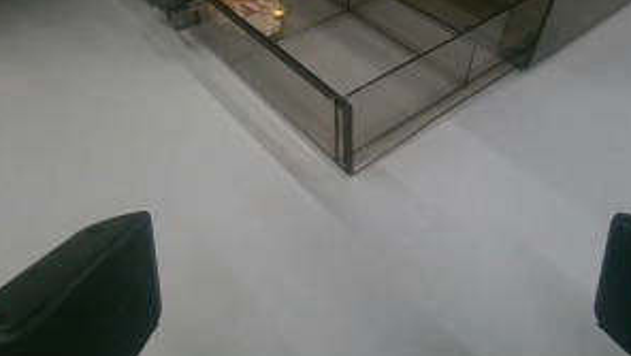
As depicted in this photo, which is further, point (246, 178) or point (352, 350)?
point (246, 178)

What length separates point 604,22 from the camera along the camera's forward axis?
0.221 meters

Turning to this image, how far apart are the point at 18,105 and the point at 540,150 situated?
199 millimetres

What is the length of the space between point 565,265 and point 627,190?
42 mm

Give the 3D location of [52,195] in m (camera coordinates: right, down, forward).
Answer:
(-0.087, 0.006, 0.154)

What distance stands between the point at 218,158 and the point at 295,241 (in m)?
0.045

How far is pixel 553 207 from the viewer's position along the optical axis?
0.148 metres

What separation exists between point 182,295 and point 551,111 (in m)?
0.150

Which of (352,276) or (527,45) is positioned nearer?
(352,276)

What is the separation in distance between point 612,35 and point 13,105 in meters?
0.261

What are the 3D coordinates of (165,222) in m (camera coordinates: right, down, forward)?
(-0.047, 0.014, 0.146)

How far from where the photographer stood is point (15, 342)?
0.049 meters

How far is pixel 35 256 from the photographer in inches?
5.43

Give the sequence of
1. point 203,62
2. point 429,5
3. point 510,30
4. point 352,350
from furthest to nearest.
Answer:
point 429,5 → point 203,62 → point 510,30 → point 352,350

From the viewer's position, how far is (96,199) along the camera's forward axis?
15.3cm

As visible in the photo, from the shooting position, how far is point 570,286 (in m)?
0.129

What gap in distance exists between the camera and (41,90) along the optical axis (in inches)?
7.47

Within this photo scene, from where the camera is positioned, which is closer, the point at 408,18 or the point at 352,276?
the point at 352,276

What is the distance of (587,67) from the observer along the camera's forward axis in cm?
19.8

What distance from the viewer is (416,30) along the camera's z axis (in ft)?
0.701

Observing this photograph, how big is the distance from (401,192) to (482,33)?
0.066 metres

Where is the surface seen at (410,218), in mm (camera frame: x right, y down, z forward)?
(30, 13, 146)

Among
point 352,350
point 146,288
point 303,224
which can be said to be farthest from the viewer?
point 303,224
